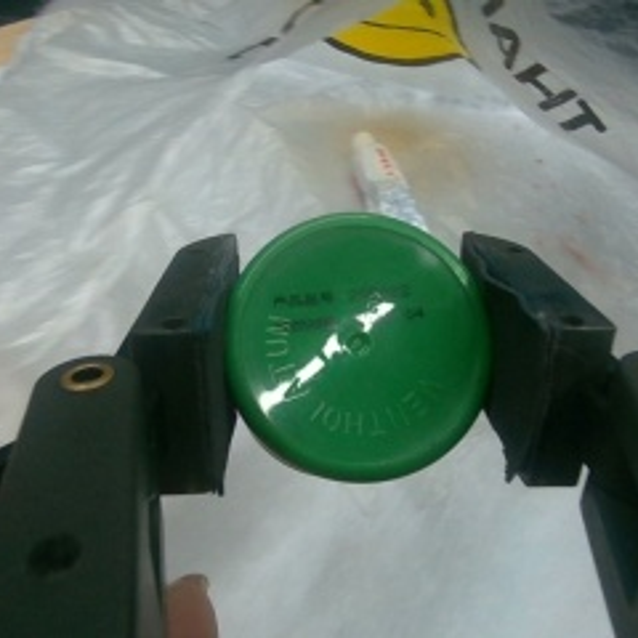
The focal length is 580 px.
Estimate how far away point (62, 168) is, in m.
0.307
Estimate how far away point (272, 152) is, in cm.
33.0
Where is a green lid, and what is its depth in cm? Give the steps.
Location: (354, 349)
Endpoints: (357, 213), (357, 479)
Apparent size = 479 - 213 = 266 px
Real size ≈ 4.4 cm
Distance from the camera = focal length * real size / apparent size = 580 * 4.4 / 266 = 9.6 cm
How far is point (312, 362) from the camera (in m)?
0.093
